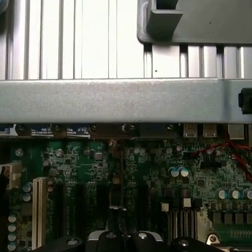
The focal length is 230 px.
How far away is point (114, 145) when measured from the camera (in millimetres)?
233

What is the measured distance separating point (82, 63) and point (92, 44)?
24 mm

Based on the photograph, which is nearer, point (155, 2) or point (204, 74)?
point (155, 2)

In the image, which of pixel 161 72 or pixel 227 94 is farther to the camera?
pixel 161 72

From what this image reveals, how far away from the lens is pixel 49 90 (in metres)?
0.09

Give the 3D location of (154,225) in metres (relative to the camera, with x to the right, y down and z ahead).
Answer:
(0.027, 0.098, 0.231)

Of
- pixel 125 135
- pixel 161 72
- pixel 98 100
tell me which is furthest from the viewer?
pixel 161 72

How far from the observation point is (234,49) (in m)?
0.27

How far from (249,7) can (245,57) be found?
5.3 centimetres

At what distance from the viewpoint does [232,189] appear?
0.24 m

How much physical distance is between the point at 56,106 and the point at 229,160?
8.07 inches

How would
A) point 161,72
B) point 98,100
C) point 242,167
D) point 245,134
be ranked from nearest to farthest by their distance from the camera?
point 98,100, point 245,134, point 242,167, point 161,72

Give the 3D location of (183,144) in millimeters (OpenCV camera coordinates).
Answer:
(57, 19, 238)

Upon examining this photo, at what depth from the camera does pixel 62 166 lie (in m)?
0.23

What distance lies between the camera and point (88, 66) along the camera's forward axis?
0.849 feet

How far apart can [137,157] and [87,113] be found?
0.16m

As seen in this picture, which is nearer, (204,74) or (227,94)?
(227,94)

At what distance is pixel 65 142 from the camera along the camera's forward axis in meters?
0.23

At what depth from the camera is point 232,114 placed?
89 mm

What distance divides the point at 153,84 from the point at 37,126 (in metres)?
0.07

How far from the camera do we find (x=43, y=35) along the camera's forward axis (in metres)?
0.26

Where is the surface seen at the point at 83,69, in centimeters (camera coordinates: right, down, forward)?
(-4.8, -6.3, 25.8)

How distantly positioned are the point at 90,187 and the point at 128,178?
4.0 cm
